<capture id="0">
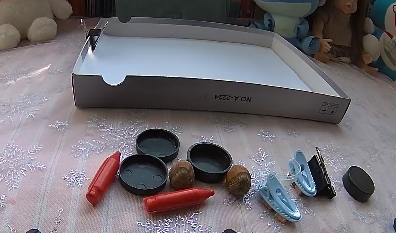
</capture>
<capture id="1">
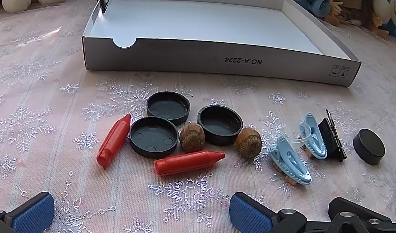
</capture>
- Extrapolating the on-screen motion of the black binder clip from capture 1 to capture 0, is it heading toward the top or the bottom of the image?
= the bottom
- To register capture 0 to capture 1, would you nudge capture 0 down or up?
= up
